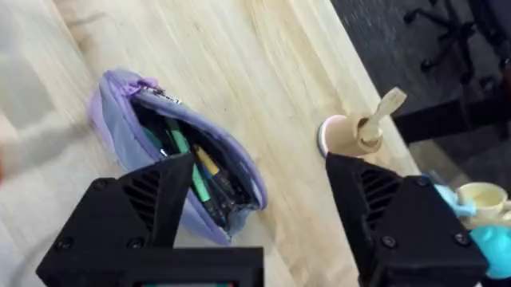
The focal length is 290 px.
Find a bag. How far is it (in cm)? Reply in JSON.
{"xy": [132, 108], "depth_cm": 26.5}
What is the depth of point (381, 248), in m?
0.10
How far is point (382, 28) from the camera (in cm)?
183.8
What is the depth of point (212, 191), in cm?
33.3
